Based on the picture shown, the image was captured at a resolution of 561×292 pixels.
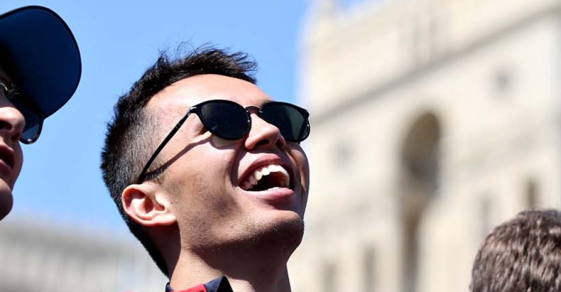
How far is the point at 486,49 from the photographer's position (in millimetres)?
45483

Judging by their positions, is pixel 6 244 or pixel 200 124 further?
pixel 6 244

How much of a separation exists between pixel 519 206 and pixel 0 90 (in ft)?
128

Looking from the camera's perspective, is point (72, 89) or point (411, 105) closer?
point (72, 89)

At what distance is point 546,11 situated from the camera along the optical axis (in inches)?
1756

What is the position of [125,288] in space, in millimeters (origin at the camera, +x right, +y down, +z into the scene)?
(-4994, 4596, 68730)

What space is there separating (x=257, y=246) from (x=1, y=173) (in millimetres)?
790

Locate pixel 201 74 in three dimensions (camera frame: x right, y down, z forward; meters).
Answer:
(-0.24, -0.22, 6.54)

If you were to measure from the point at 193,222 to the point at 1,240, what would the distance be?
206ft

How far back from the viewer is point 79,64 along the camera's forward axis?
19.5 ft

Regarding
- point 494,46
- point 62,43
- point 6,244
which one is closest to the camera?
point 62,43

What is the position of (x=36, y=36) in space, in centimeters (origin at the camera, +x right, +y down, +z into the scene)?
(-67, -30, 581)

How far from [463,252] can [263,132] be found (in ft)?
130

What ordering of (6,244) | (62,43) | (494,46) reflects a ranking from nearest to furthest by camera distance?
1. (62,43)
2. (494,46)
3. (6,244)

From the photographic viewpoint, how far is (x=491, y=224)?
45817 millimetres

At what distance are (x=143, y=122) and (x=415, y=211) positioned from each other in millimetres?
42128

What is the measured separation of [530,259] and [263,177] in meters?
0.80

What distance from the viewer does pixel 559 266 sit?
598 cm

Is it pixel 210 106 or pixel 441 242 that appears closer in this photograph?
pixel 210 106

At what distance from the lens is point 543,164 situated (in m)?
43.9

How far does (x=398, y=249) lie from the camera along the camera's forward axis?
47.9m

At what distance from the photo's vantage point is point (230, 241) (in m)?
6.03

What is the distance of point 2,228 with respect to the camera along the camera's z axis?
223ft
